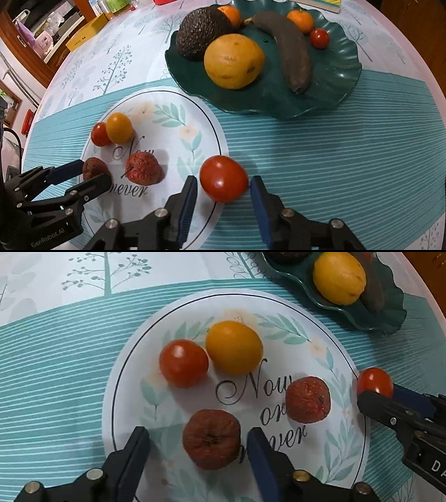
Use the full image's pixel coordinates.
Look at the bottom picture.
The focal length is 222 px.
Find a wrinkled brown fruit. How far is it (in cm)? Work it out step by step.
Pixel: (211, 439)
Opposite edges: (182, 440), (241, 440)
Size in the image = 241 - 182 = 59 px
Physical size: about 2.9 cm
Depth = focal length * physical size / size in the image = 222 * 2.9 / 59 = 10.9 cm
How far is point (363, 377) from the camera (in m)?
0.14
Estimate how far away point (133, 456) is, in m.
0.09
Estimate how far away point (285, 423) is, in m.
0.14
